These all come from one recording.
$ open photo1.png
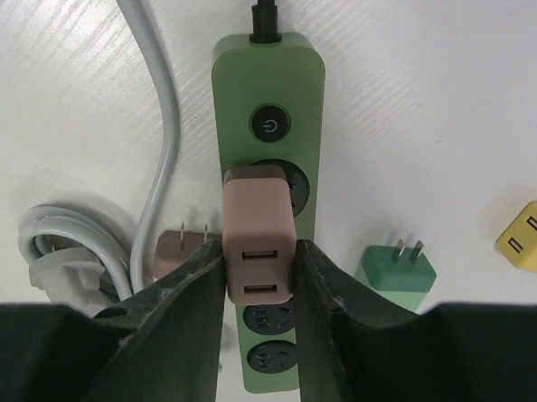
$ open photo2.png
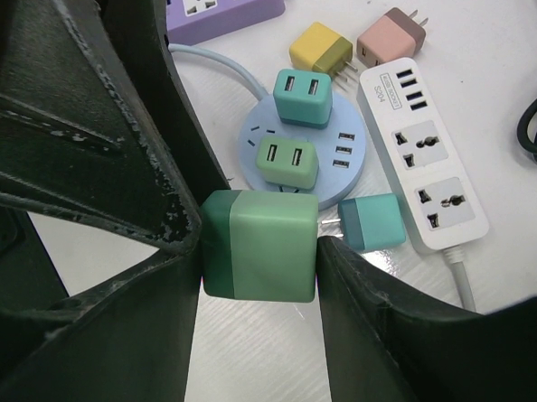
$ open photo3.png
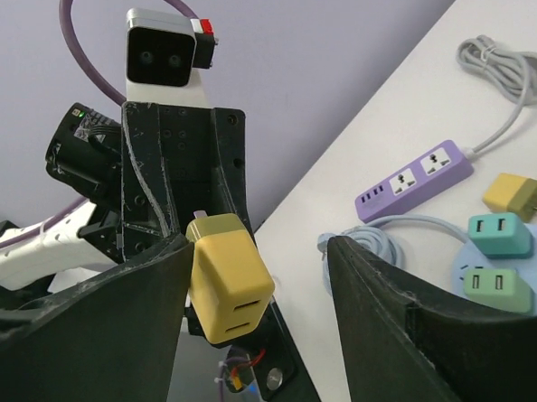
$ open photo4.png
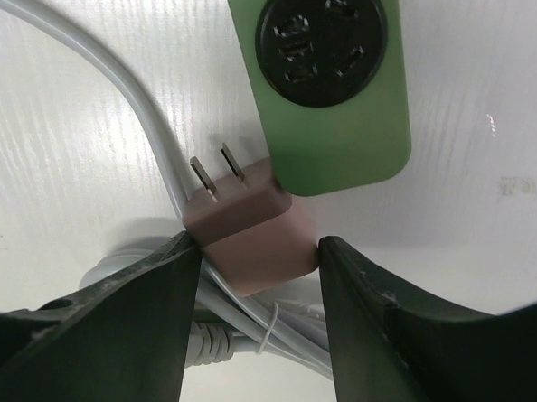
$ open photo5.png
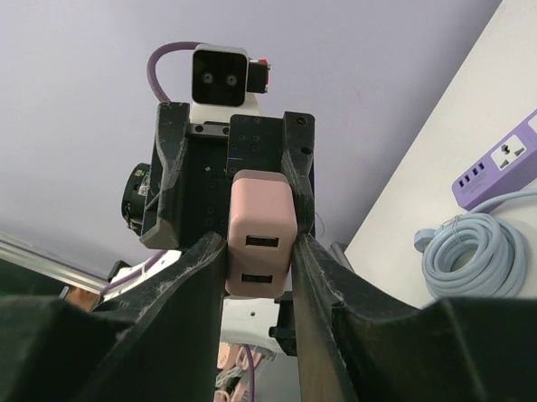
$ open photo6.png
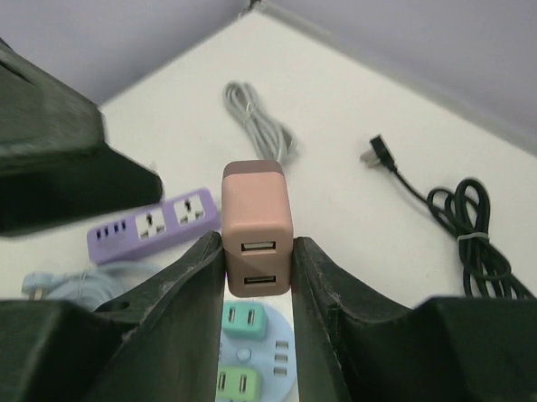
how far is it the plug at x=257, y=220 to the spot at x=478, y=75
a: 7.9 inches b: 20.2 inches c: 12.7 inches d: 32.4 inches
b
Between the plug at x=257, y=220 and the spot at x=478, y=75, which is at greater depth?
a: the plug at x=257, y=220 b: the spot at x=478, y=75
b
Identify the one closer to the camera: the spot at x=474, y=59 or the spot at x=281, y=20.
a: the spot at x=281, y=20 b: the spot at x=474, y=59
b
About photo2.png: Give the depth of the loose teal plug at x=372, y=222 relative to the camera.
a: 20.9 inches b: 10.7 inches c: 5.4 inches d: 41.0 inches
b
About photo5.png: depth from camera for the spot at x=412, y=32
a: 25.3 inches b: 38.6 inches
a
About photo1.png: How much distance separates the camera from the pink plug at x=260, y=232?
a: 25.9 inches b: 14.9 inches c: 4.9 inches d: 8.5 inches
c
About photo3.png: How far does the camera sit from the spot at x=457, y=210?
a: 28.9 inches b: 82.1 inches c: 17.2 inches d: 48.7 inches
c
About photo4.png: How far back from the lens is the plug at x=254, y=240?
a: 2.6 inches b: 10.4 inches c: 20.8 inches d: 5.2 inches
d
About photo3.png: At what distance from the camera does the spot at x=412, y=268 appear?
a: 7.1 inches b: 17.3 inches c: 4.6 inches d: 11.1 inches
b
